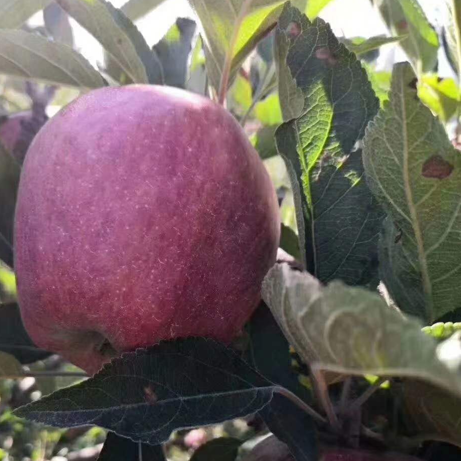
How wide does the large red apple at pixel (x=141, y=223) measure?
8.2 centimetres
